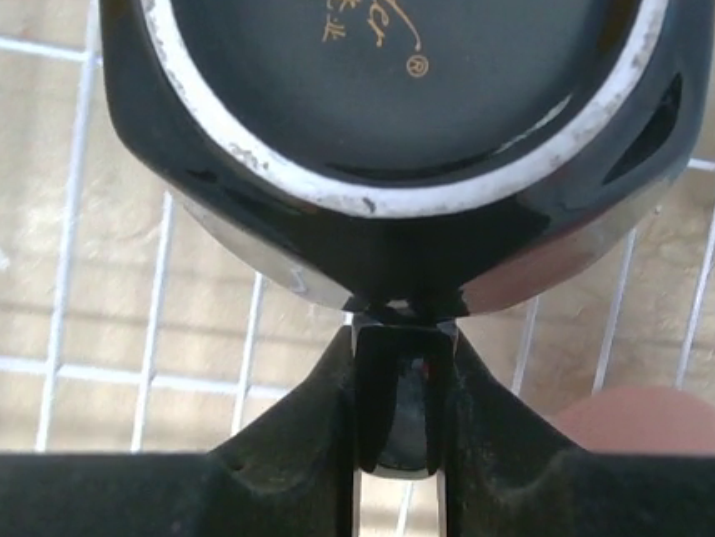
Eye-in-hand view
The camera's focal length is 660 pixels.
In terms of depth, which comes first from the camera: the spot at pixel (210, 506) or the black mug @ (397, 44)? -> I'd say the spot at pixel (210, 506).
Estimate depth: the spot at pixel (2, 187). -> It's about 22.2 cm away.
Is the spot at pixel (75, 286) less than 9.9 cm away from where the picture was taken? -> no
